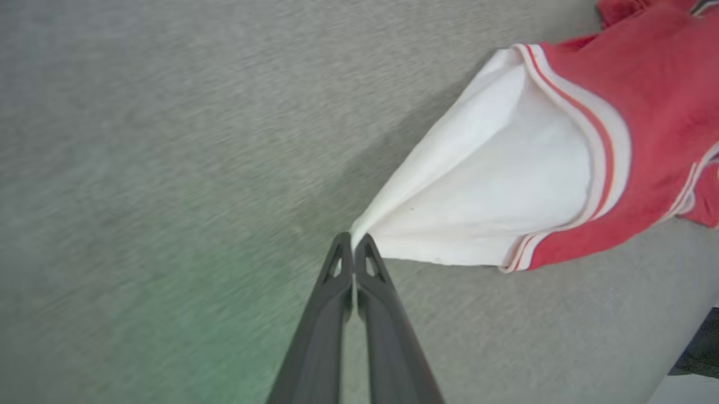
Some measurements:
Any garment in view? yes
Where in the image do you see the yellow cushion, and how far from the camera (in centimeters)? yellow cushion not visible
